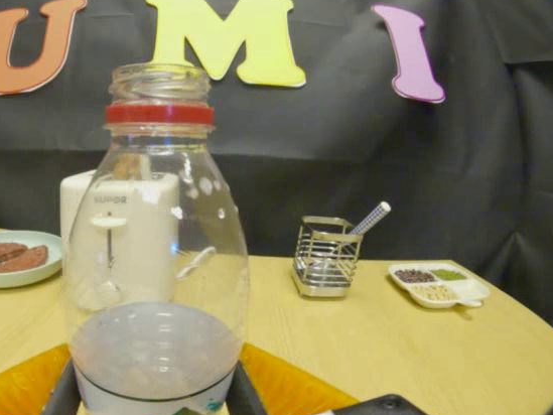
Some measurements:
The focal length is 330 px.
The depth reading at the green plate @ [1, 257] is 35.2 cm.
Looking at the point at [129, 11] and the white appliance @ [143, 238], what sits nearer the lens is the white appliance @ [143, 238].
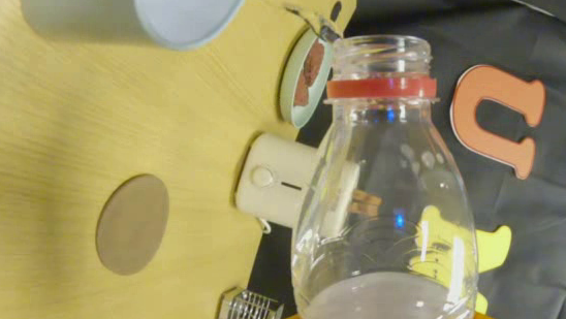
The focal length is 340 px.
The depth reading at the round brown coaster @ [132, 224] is 32.2 cm.
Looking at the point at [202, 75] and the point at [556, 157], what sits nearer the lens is the point at [202, 75].
